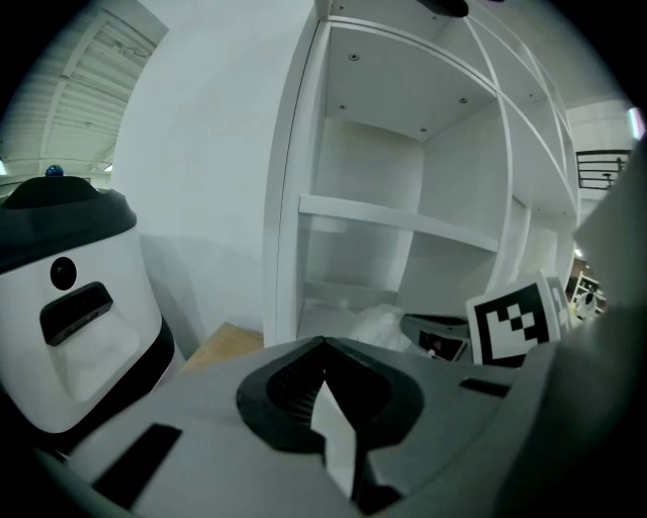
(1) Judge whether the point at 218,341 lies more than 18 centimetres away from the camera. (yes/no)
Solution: Yes.
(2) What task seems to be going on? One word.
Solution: Shelving
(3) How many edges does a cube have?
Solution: A cube has 12 edges.
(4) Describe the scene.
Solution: A wide fisheye view shows a tall white shelving unit that is mostly empty, with a few items low down, including a clear plastic-looking item and a white box-like object with a black-and-white square marker. To the left is a white and black robot-like machine with a blue dome on top. A grey gripper body with a dark opening fills the bottom of the view.
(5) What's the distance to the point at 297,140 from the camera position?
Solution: 10.8 centimetres.
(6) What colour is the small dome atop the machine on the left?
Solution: Blue
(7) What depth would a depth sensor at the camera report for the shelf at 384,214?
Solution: 12.5 centimetres.
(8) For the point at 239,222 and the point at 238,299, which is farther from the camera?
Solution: The point at 238,299.
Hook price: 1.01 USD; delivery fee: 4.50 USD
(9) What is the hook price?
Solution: 1.01 USD
